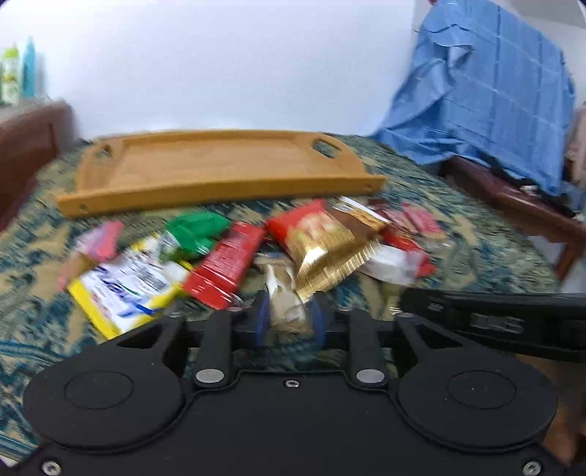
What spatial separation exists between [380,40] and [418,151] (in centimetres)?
38.3

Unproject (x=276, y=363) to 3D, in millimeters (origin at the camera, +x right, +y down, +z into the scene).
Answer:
(-8, 76, 144)

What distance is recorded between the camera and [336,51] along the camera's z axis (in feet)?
2.19

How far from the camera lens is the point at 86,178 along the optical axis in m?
0.23

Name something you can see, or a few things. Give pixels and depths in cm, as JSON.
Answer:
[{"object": "pale tan packet", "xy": [284, 297], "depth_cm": 16.2}, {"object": "yellow-and-white packet", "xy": [124, 286], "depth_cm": 15.0}]

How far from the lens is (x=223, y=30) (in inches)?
21.58

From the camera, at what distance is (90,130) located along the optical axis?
1.821ft

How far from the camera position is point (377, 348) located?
7.3cm

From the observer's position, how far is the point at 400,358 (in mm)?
80

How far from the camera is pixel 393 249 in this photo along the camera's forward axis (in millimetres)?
212

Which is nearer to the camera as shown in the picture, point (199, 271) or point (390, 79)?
point (199, 271)

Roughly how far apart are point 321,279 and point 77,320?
0.17 meters

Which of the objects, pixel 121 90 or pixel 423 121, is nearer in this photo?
pixel 121 90

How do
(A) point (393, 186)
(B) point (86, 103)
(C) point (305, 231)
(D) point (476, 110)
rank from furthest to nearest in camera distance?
(D) point (476, 110) > (B) point (86, 103) > (A) point (393, 186) > (C) point (305, 231)

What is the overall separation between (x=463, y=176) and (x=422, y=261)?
22.58 inches

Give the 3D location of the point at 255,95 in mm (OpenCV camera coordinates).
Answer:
(-99, -370, 674)

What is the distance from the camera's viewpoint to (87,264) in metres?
0.15

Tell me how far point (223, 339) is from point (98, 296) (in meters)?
0.12
